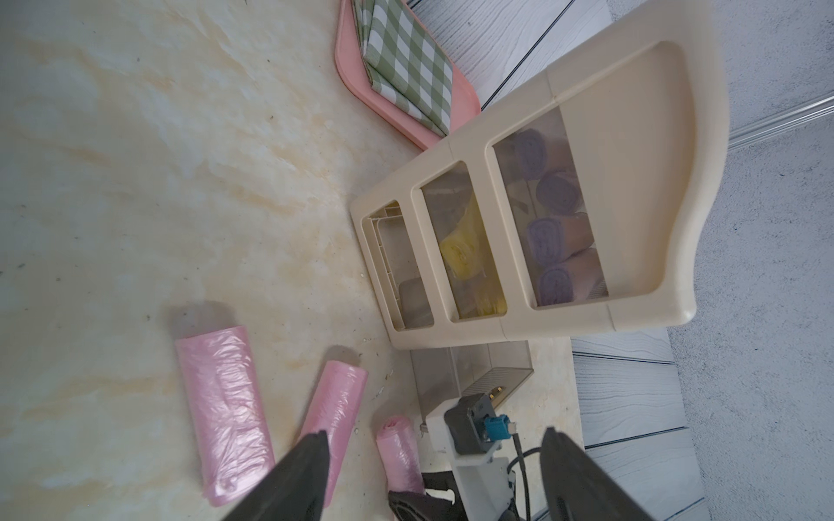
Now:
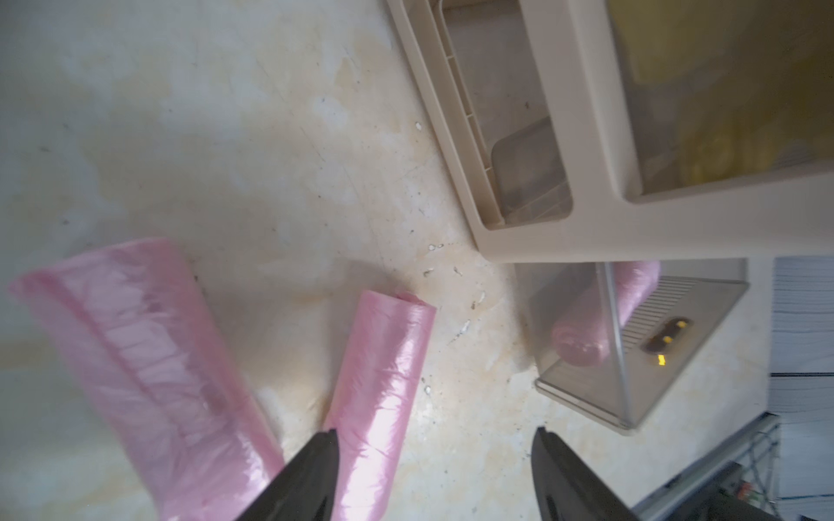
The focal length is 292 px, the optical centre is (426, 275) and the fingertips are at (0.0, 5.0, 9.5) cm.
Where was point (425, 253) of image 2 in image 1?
[361, 343]
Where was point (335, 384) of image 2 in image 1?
[303, 421]
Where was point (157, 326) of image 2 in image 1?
[242, 366]
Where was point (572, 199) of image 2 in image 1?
[433, 319]
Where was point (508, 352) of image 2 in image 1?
[407, 409]
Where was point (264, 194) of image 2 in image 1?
[281, 305]
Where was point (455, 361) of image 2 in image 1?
[374, 412]
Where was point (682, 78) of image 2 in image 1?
[467, 279]
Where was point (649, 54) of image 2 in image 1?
[456, 269]
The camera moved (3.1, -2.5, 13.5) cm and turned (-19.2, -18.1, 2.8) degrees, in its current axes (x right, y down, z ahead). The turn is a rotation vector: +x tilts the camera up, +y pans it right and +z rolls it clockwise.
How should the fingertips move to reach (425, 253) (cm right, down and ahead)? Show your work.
Match in image 1: (361, 343)
Lens distortion: small
Corrected for the turn = (361, 343) rotated by (19.2, 18.1, -2.8) degrees = (456, 243)
Shift in x = 456 - 425 = 31 px
Pixels from centre = 456 - 426 = 30 px
Depth = (focal length * move right - pixels from centre * move ahead) / shift = (292 * 3.1 - 30 * 13.5) / 31 = (905.2 - 405) / 31 = 500.2 / 31 = 16.1 cm
Right of the camera = (x - centre x) * depth / focal length = (425 - 426) * 16.1 / 292 = -0.1 cm
Down from the camera = (y - centre y) * depth / focal length = (253 - 275) * 16.1 / 292 = -1.2 cm
From the fingertips = (right, down, depth) - fingertips = (-0.1, -1.2, 16.1) - (0.0, 5.0, 9.5) = (-0.1, -6.2, 6.6) cm
Between the fingers? no
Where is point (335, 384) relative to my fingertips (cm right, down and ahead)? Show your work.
Match in image 1: (303, 421)
Lens distortion: small
Corrected for the turn = (303, 421) rotated by (19.2, 18.1, -2.8) degrees = (413, 309)
Shift in x = 413 - 335 = 78 px
Pixels from centre = 413 - 426 = -13 px
Depth = (focal length * move right - pixels from centre * move ahead) / shift = (292 * 3.1 - (-13) * 13.5) / 78 = (905.2 - (-175.5)) / 78 = 1080.7 / 78 = 13.9 cm
Right of the camera ~ -4.3 cm
Down from the camera ~ 4.8 cm
From the fingertips = (right, down, depth) - fingertips = (-4.3, 4.8, 13.9) - (0.0, 5.0, 9.5) = (-4.3, -0.2, 4.4) cm
Between the fingers? no
